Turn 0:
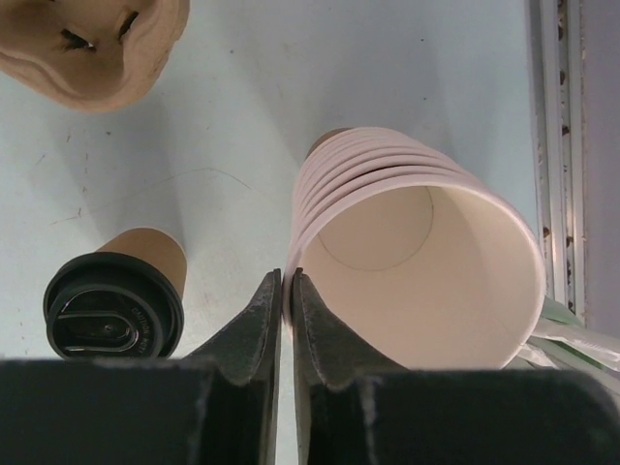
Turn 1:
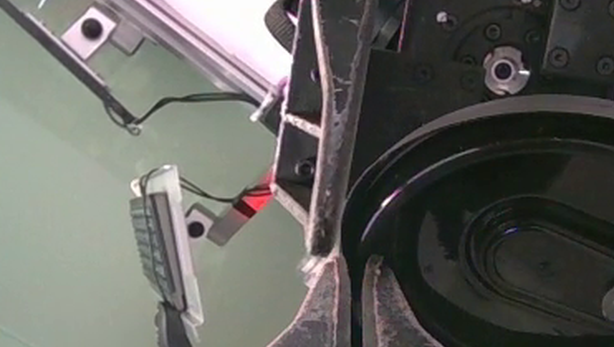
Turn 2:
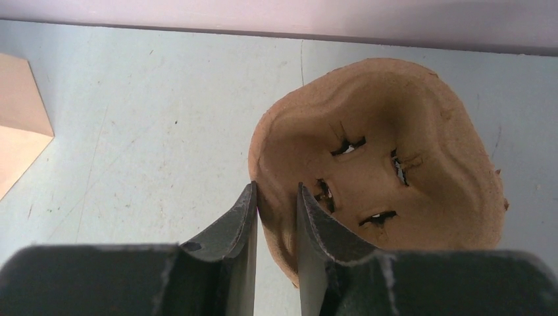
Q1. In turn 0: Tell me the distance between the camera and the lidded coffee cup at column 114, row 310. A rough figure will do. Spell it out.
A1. Two hundred forty-eight millimetres

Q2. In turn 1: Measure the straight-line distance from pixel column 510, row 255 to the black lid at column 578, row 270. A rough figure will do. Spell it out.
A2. Fourteen millimetres

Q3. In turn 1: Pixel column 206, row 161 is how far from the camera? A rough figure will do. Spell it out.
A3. Nine hundred sixty-seven millimetres

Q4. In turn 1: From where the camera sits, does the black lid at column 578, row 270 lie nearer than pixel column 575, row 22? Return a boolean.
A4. True

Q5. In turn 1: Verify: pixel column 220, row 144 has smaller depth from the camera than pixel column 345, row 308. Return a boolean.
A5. False

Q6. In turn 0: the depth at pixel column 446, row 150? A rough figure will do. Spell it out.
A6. Three hundred thirty-eight millimetres

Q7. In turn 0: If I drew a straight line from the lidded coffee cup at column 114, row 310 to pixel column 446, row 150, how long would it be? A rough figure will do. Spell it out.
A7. Two hundred sixty-nine millimetres

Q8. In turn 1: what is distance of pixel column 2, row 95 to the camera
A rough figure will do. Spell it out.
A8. One thousand nine hundred eight millimetres

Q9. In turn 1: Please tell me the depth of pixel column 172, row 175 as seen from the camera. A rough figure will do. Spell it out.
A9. Eight hundred eighty-six millimetres

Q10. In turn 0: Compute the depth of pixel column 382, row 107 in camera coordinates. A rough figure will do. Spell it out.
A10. Three hundred twenty millimetres

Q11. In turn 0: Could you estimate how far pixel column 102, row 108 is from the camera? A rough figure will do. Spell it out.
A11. Two hundred thirty-two millimetres

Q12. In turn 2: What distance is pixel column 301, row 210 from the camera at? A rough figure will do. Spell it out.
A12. One hundred twenty millimetres

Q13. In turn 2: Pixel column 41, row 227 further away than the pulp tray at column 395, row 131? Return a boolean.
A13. True

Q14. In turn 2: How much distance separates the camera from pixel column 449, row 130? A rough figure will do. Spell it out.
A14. One hundred twenty-seven millimetres

